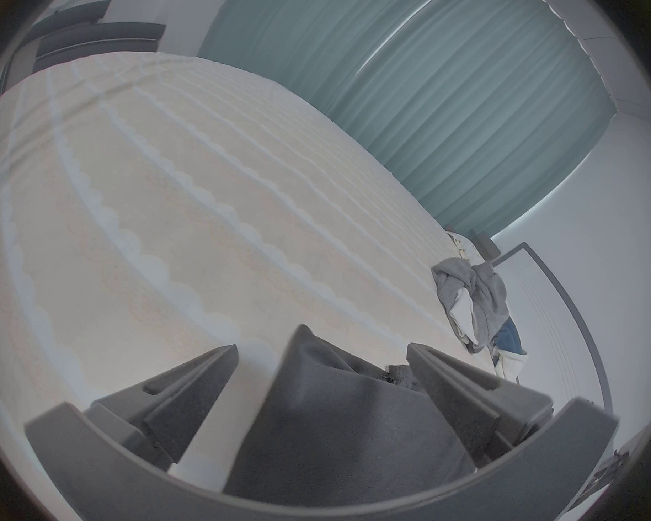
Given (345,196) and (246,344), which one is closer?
(246,344)

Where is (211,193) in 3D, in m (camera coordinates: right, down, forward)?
(-0.105, -0.062, 0.147)

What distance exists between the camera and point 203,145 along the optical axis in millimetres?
171

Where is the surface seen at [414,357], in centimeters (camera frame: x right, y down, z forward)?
(4.6, 5.0, 8.3)

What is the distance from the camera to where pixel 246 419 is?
0.259 ft

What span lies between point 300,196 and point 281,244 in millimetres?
95

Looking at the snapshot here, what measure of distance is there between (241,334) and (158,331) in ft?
0.164

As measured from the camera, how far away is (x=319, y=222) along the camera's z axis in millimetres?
227

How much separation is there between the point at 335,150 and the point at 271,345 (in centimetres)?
55.4

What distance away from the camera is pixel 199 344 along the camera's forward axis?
87mm

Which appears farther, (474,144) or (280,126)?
(474,144)

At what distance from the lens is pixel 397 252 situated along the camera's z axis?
334 mm

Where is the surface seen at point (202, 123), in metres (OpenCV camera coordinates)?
(-0.174, -0.195, 0.192)

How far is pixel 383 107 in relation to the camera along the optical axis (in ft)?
3.418

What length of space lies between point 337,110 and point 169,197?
148.9 centimetres

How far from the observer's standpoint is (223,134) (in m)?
0.208

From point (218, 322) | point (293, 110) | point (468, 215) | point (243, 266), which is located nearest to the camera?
point (218, 322)

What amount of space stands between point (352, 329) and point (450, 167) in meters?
1.529

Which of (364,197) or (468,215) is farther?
(468,215)

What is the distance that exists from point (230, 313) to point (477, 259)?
1.188 m

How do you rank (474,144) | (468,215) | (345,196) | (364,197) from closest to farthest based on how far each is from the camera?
(345,196), (364,197), (474,144), (468,215)

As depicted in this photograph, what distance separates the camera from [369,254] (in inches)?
10.33

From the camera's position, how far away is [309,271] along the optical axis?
6.81 inches
